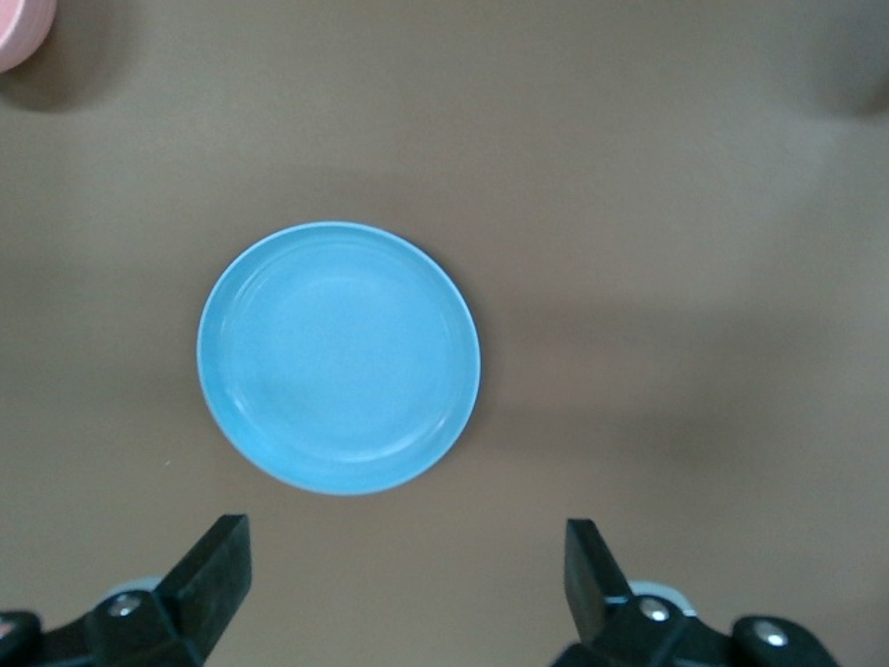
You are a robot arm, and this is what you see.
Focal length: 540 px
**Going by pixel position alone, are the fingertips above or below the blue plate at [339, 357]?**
Below.

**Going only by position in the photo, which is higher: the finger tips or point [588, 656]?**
The finger tips.

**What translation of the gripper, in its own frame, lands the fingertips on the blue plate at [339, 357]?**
2.6 in left, 0.7 in up, 9.2 in forward.

